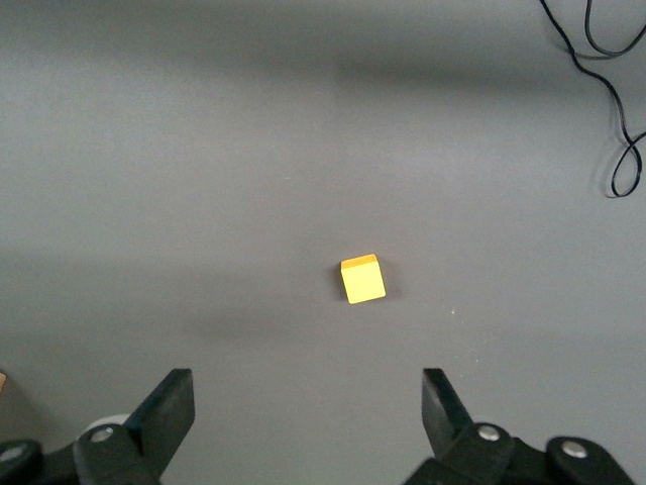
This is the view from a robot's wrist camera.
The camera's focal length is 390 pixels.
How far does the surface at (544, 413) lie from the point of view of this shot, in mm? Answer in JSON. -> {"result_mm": 601}
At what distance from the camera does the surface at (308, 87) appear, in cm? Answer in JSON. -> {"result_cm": 52.4}
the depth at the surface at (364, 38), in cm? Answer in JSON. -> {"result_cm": 51.2}
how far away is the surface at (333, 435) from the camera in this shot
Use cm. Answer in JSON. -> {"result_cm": 61.7}
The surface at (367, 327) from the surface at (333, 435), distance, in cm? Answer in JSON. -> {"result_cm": 19.0}
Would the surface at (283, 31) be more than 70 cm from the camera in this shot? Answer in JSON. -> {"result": false}
